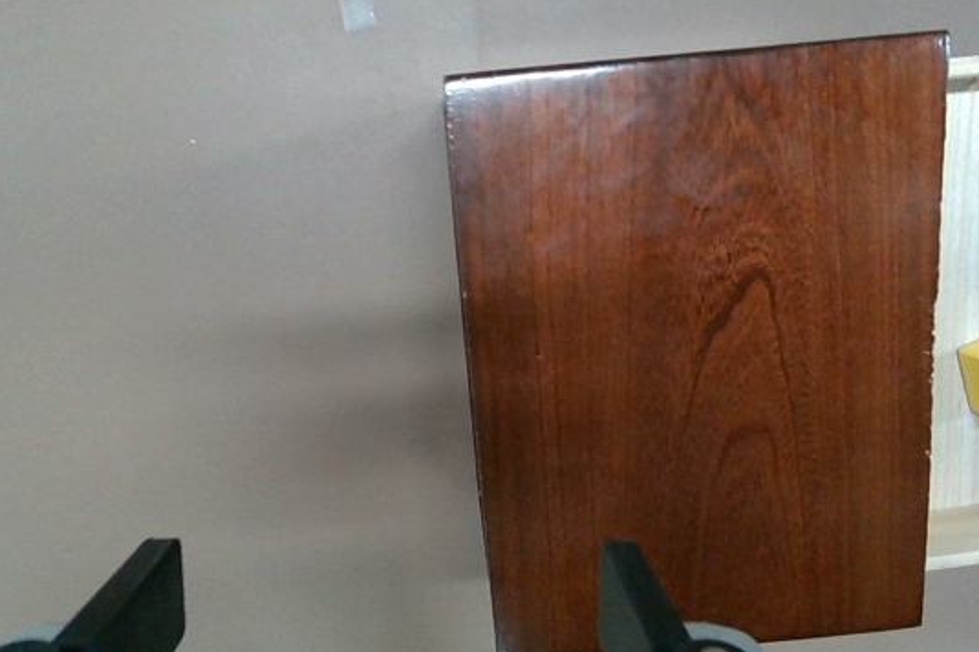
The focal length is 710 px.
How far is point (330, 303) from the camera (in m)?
0.592
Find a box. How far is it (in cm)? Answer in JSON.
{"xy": [698, 339], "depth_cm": 38.3}
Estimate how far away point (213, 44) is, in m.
0.550
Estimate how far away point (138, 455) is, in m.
0.616
